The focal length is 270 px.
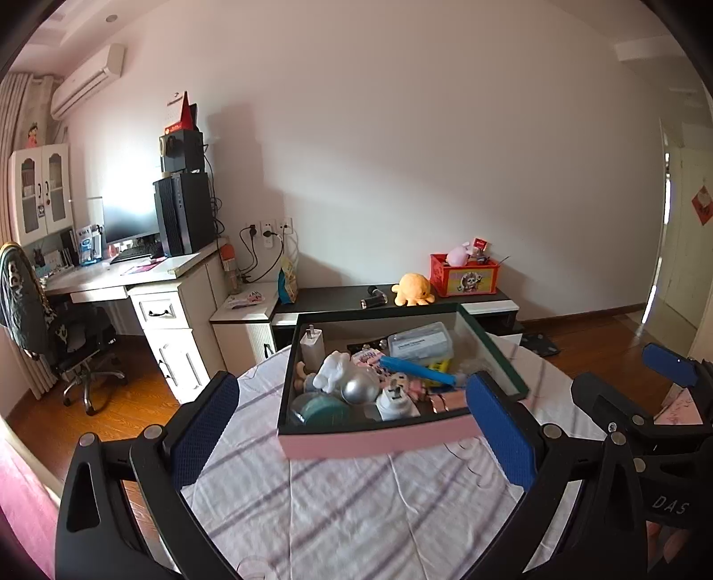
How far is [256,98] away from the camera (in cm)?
109.1

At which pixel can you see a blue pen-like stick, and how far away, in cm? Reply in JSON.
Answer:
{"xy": [419, 370], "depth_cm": 33.1}

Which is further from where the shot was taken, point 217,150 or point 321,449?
point 217,150

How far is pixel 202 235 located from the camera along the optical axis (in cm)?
115.2

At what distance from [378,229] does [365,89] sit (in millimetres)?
752

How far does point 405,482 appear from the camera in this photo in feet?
0.73

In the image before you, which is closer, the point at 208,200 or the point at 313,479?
the point at 313,479

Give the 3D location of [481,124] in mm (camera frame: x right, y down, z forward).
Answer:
(715, -916, 1157)

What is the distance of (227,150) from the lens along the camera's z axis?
1188 millimetres

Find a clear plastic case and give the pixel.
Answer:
(421, 341)

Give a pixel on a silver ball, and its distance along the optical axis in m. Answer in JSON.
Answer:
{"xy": [358, 388], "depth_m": 0.280}

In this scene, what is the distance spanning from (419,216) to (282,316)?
84.4 cm

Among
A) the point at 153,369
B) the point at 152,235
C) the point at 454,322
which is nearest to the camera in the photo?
the point at 454,322

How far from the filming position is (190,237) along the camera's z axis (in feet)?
3.43

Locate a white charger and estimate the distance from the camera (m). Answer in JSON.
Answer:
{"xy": [311, 348], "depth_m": 0.377}

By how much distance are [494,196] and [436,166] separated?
0.38m

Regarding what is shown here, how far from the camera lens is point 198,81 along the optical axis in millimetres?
1007

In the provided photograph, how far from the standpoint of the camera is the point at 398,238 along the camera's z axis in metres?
1.40

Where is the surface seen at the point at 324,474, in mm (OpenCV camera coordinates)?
(-26, 185, 236)

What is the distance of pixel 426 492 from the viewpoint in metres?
0.21

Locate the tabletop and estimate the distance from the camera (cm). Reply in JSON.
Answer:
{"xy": [356, 512], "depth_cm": 19.4}

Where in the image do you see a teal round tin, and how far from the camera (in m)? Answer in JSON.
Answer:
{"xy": [322, 408], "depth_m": 0.265}

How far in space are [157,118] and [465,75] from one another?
1768 millimetres
